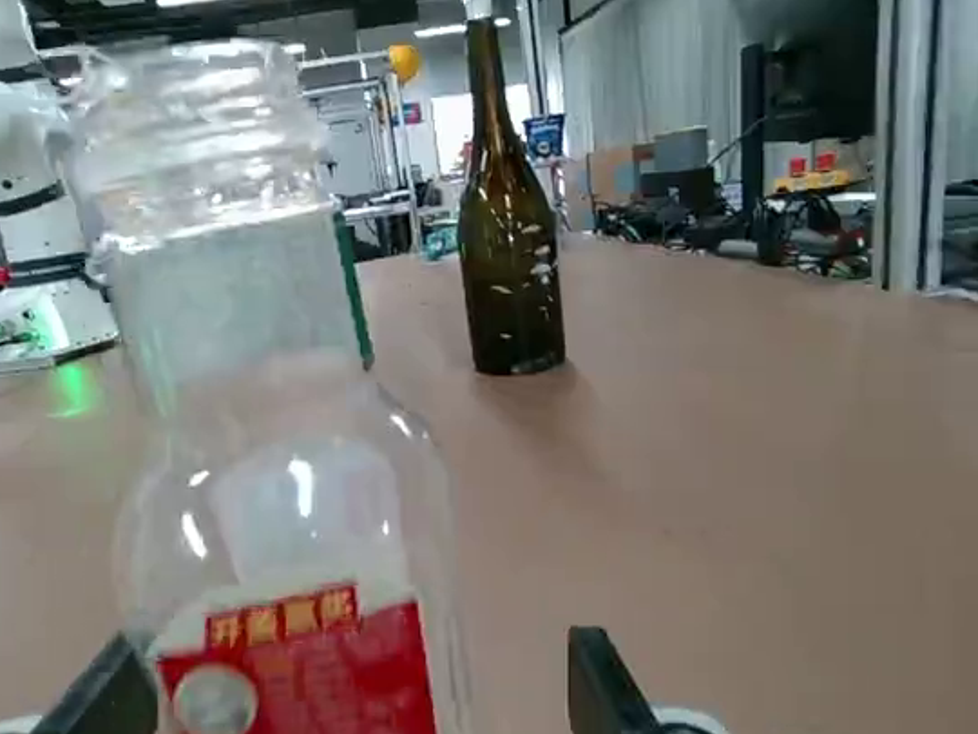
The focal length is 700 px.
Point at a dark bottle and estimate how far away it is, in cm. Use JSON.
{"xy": [506, 232], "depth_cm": 59.1}
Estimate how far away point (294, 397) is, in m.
0.116
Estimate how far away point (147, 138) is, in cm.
10.4
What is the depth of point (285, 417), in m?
0.116
